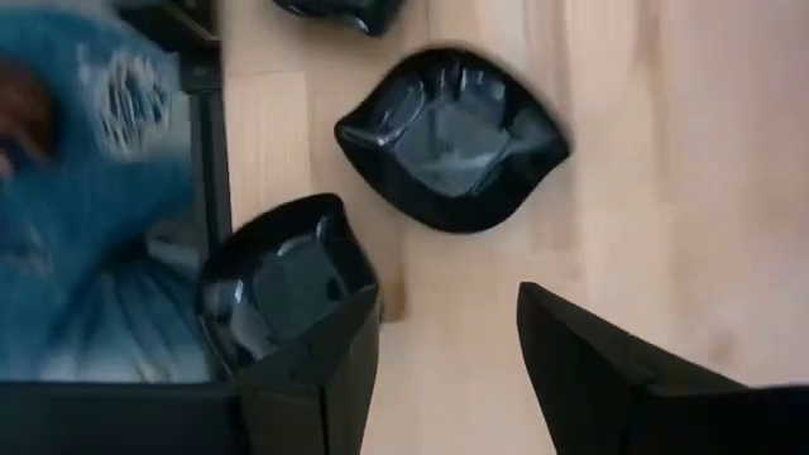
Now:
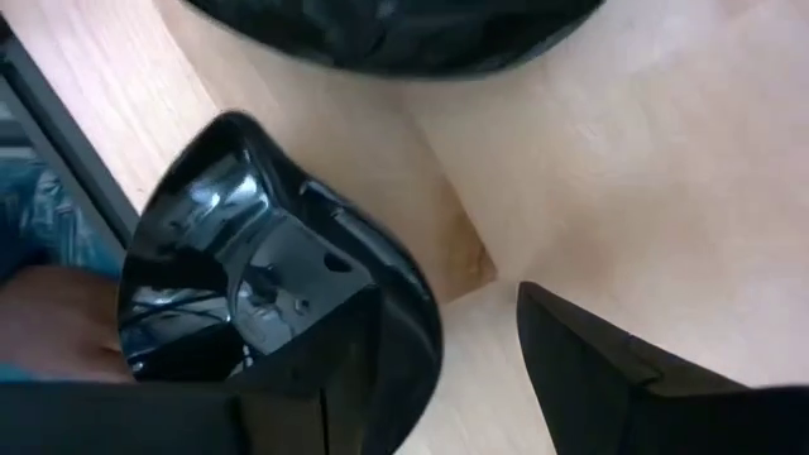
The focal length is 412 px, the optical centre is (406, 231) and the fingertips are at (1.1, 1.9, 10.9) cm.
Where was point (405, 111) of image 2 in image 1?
[402, 232]
